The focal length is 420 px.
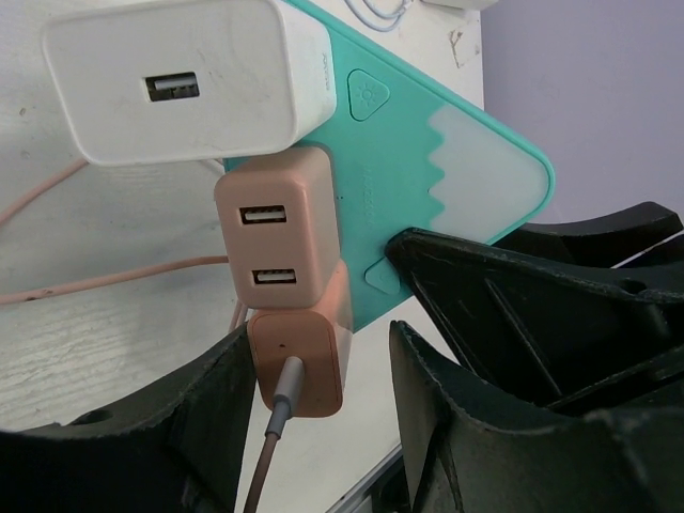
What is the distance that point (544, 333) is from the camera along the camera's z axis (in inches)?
5.79

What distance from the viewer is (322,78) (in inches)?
4.32

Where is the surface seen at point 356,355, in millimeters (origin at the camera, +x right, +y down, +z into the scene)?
(7, 86, 375)

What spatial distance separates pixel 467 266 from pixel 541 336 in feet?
0.121

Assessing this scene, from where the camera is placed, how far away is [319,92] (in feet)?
0.352

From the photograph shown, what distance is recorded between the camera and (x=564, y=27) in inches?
22.41

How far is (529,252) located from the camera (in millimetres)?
184

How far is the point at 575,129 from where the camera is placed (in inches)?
22.86

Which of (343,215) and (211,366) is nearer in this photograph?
(211,366)

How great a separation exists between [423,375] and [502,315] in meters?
0.067

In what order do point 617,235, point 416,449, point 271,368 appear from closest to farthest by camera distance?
point 416,449 < point 271,368 < point 617,235

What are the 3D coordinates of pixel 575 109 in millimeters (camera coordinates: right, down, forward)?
(317, -210, 577)

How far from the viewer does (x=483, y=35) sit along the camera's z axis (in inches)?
24.95

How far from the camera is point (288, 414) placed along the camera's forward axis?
0.114 m

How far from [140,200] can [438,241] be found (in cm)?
16.6

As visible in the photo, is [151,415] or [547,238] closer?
[151,415]

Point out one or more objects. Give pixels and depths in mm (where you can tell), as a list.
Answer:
- grey cord [273, 438]
- thin pink cord [96, 283]
- tan block [283, 230]: 107 mm
- tan plug [302, 355]: 124 mm

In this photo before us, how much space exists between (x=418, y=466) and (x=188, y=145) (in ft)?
0.290
